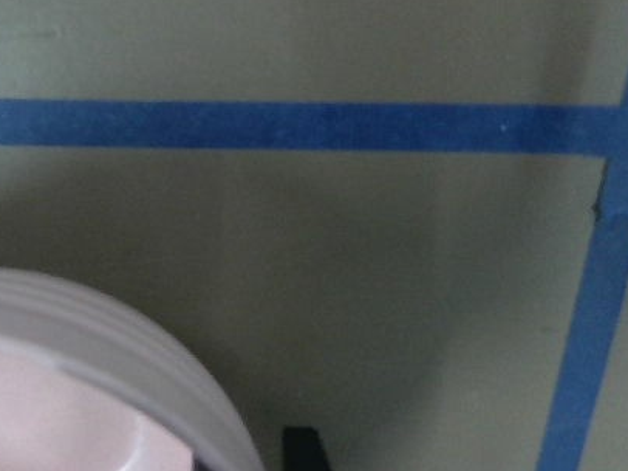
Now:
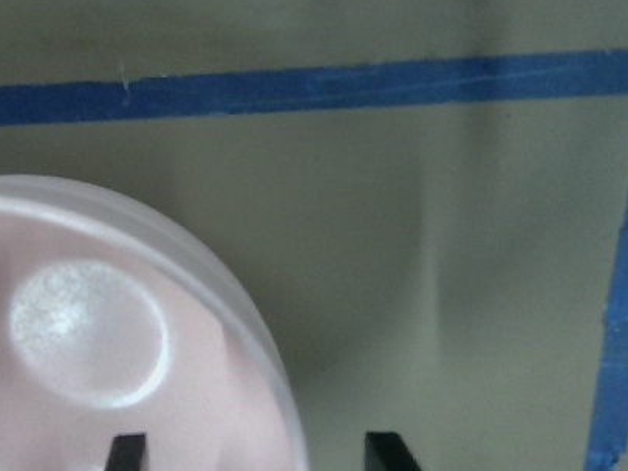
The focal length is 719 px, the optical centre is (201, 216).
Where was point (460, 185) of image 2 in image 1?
out of view
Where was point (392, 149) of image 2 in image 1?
out of view
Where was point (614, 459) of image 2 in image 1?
out of view
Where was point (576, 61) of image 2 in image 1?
out of view
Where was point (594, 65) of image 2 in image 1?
out of view
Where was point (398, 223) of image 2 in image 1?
out of view
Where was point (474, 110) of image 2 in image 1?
out of view
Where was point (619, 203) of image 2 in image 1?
out of view
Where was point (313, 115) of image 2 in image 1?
out of view
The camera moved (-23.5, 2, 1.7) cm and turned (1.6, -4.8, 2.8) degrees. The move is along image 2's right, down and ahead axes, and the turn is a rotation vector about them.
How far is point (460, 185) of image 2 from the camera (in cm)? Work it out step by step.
In image 1: out of view, so can't triangulate
Depth by eye ≈ 16.6 cm
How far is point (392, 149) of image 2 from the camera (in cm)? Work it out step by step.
In image 1: out of view, so can't triangulate
Depth by eye ≈ 16.4 cm
